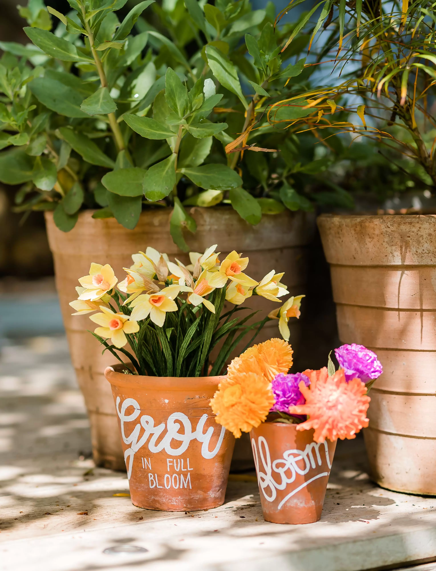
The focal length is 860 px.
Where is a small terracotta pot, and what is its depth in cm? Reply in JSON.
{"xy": [172, 441], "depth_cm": 86.1}
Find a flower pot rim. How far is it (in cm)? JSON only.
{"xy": [159, 381], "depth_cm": 85.1}
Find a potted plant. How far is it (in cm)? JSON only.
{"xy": [174, 366], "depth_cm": 89.4}
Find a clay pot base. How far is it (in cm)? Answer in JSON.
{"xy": [291, 472], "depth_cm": 82.2}
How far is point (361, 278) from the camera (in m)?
0.924
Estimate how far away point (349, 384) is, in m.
0.790
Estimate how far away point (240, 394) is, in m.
0.799
